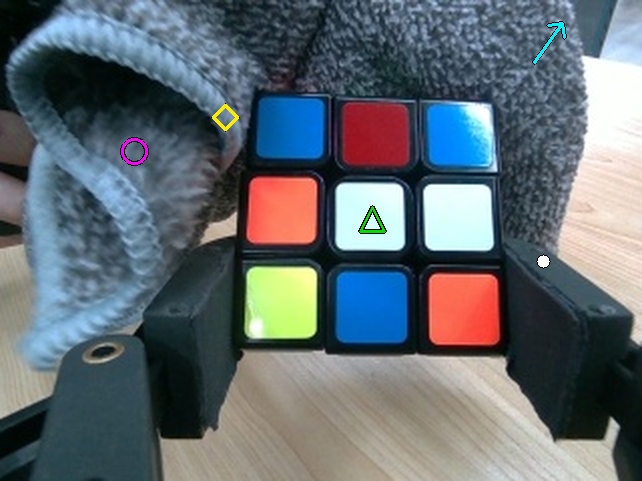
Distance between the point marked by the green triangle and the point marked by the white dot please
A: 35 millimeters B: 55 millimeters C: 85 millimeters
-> A
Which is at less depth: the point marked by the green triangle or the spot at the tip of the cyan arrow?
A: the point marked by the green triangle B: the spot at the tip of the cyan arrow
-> A
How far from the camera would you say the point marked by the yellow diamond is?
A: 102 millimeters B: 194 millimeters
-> A
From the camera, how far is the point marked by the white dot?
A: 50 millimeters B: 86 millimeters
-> B
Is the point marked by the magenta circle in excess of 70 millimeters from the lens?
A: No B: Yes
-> B
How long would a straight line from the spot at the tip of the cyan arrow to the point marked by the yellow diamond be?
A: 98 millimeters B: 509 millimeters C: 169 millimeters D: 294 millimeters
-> A
